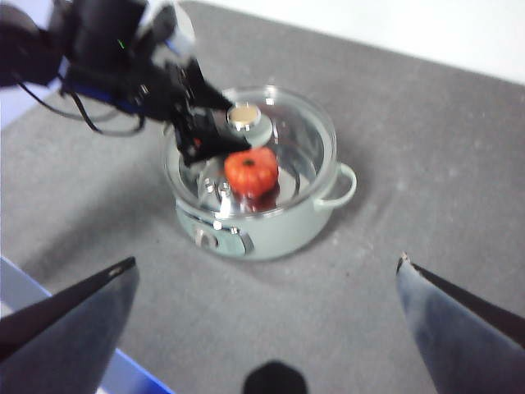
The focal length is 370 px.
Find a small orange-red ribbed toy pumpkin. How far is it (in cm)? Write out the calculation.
Pixel: (251, 171)
Opposite edges: (227, 181), (277, 168)
Apparent size = sqrt((277 - 227)**2 + (181 - 168)**2) = 52 px
Real size ~ 7.5 cm
Distance = focal length * real size / apparent size = 370 * 7.5 / 52 = 53.4 cm
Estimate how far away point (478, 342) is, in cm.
9.0
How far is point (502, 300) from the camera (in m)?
0.495
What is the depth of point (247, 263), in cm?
55.7
